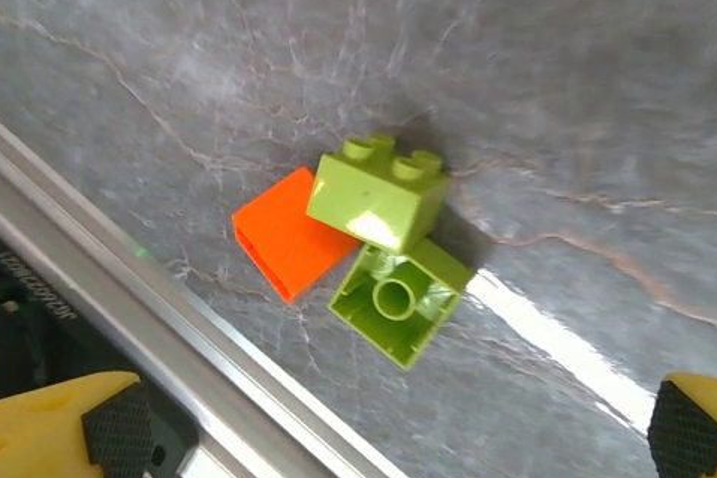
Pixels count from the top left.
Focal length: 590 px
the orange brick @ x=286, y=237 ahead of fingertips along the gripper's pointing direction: 86 mm
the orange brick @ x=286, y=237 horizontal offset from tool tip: left by 34 mm
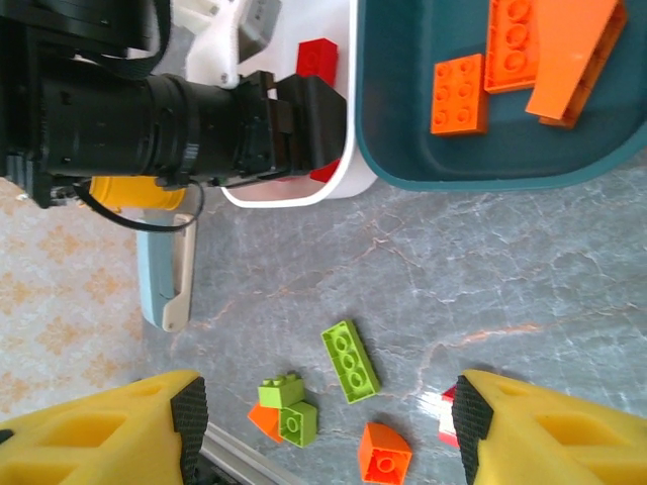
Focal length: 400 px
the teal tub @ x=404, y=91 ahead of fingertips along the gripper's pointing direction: 236 mm
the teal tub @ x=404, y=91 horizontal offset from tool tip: right by 56 mm
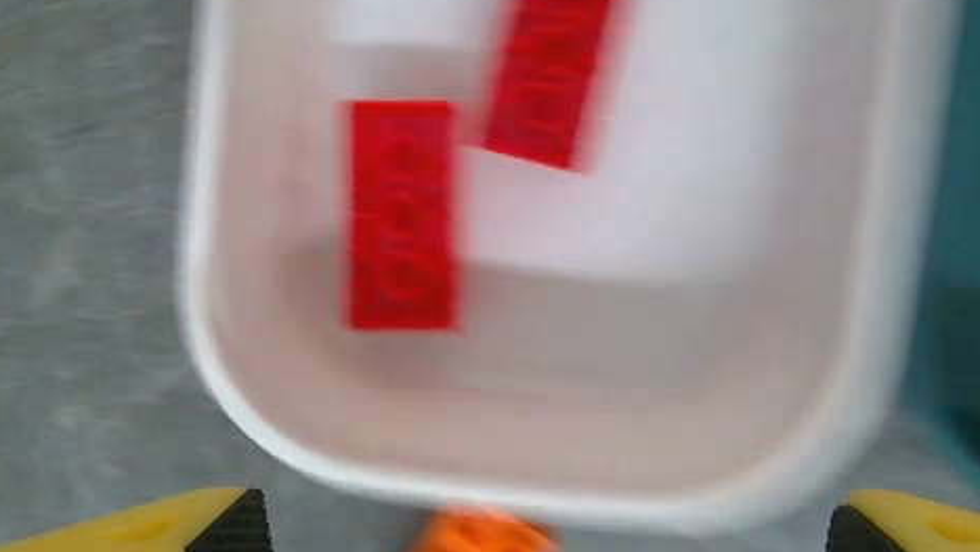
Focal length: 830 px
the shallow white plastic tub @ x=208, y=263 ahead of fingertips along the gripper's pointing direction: 95 mm
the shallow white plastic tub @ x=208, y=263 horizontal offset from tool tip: left by 78 mm
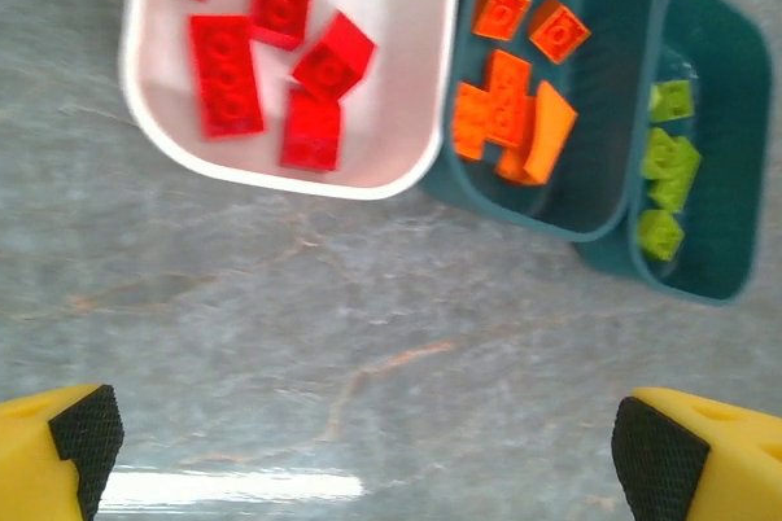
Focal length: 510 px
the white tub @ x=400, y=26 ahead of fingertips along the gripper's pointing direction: 275 mm
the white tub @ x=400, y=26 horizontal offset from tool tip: right by 20 mm
